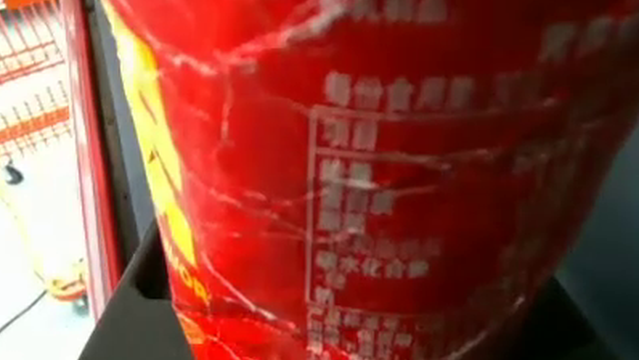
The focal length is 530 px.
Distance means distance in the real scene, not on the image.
The distance separating the spot at pixel (628,198) and the spot at pixel (95,98) is roughly 9.9 inches.
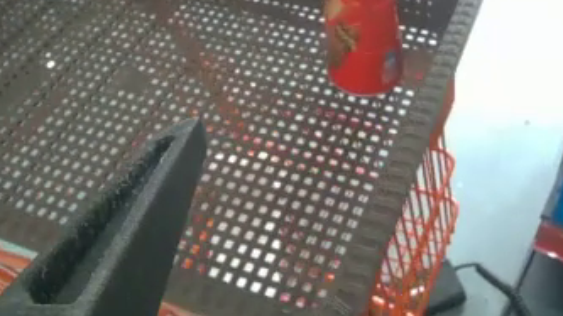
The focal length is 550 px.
The distance separating the spot at pixel (479,63) and the spot at pixel (256,61) is roughly 47.0 inches.
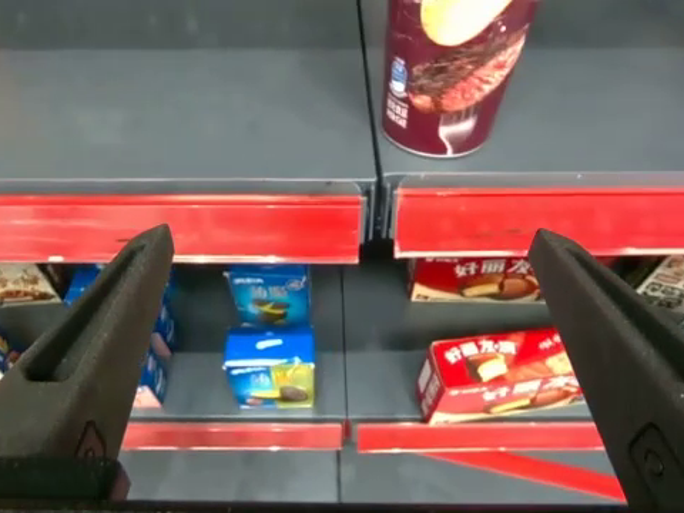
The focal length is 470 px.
The distance separating the spot at pixel (439,147) and the spot at pixel (66,339) is roughly 8.8 inches.
